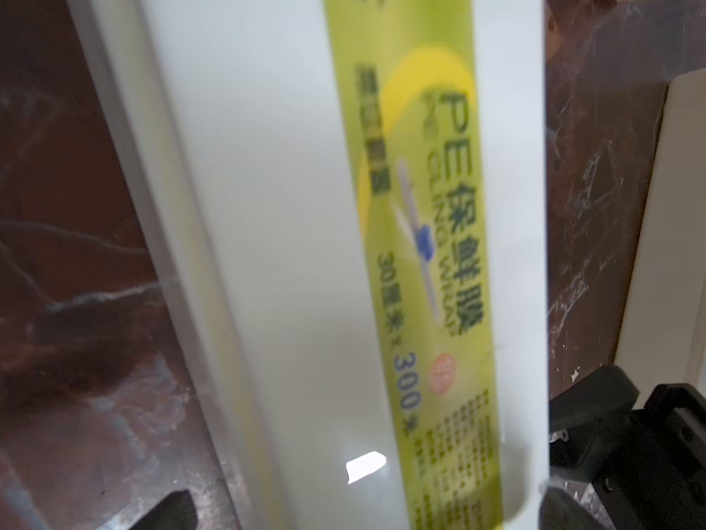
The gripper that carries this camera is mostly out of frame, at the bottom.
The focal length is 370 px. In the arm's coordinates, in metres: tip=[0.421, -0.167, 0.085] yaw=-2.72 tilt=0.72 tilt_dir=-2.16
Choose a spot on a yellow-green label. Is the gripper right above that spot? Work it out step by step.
Yellow-green label: pixel (401, 24)
Going straight down, the gripper lands at: (264, 416)
Offset right in the image ≈ -0.014 m (as if seen from straight overhead; perspective puts the point's pixel right of the landing spot)
Offset up in the image ≈ 0.094 m
Image right, in the arm's axes = (cos(yaw), sin(yaw)) = (cos(-2.72), sin(-2.72)) = (-0.912, -0.409)
Image up, in the arm's axes = (-sin(yaw), cos(yaw)) = (0.409, -0.912)
Move = offset right · image right + offset up · image up = -0.014 · (-0.912, -0.409) + 0.094 · (0.409, -0.912) = (0.051, -0.080) m
New position = tip + move = (0.421, -0.167) + (0.051, -0.080) = (0.472, -0.247) m
Distance to move = √(0.051² + (-0.080)²) = 0.095 m
Lined up (within 0.02 m)? 0.095 ≥ 0.02, so no
